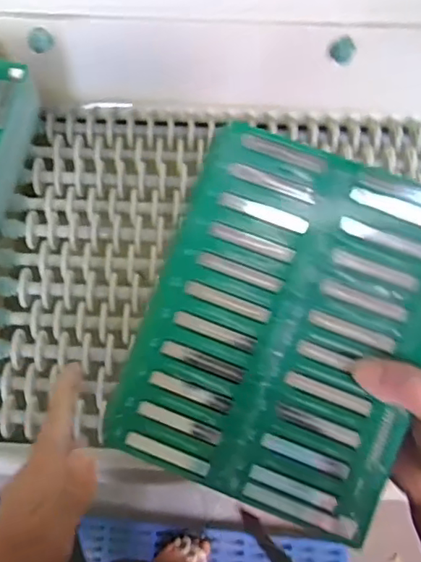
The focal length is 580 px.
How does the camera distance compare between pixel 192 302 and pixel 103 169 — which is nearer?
pixel 192 302

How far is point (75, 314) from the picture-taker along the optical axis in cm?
59.9

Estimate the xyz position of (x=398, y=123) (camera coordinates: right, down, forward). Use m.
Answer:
(0.217, -0.184, 0.723)

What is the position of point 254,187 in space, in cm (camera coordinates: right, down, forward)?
(2.5, -5.5, 35.4)

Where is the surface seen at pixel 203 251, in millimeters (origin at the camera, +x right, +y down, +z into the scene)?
(-5, -17, 346)

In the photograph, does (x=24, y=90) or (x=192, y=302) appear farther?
(x=24, y=90)

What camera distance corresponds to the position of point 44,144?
67.0cm

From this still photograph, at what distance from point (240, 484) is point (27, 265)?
0.388m

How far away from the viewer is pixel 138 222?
624 mm

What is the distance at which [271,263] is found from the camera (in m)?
0.349

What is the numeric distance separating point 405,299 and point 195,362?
4.93 inches

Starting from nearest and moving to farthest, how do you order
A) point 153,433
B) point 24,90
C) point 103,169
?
1. point 153,433
2. point 24,90
3. point 103,169

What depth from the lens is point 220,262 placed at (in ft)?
1.140

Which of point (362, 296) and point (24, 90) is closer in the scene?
point (362, 296)

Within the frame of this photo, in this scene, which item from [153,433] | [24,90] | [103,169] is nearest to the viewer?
[153,433]

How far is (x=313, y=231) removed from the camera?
35.0 cm

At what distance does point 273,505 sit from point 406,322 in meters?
0.128

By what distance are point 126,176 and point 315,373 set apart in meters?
0.398

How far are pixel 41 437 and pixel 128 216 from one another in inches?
13.52

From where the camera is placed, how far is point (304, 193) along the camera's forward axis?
1.166ft

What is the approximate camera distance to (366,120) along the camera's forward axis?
2.355ft

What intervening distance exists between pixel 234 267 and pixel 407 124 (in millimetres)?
464

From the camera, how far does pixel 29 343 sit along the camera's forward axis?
1.903 ft
